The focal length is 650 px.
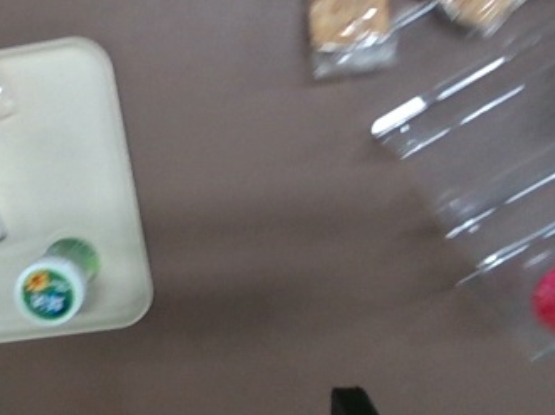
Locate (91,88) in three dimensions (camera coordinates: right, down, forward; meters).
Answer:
(-0.163, -0.105, 0.549)

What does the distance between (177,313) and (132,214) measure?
4.05 inches

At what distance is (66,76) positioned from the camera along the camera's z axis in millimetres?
545

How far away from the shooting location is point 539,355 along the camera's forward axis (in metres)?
0.630

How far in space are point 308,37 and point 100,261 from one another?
0.896 ft

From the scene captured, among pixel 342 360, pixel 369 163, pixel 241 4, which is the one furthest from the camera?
pixel 342 360

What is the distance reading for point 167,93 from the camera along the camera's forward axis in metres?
0.557

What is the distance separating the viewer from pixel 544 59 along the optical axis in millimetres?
570

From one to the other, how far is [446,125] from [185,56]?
0.232 meters

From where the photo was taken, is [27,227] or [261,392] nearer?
[27,227]

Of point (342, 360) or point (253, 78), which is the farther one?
point (342, 360)

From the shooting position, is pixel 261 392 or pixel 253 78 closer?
pixel 253 78

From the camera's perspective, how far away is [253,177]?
578 mm

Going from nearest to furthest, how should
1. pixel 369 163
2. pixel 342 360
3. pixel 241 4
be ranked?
pixel 241 4, pixel 369 163, pixel 342 360

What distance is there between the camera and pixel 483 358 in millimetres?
628

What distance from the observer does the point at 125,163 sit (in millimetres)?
566

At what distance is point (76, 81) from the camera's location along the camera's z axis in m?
0.547

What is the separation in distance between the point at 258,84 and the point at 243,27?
5.1 centimetres

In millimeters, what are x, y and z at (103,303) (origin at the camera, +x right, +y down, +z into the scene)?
(-162, 89, 592)

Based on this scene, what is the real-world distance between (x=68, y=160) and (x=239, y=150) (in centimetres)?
15.4

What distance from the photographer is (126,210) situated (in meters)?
0.575

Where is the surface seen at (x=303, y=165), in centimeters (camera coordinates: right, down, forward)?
(2.1, -3.8, 57.9)

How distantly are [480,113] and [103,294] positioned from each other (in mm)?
370
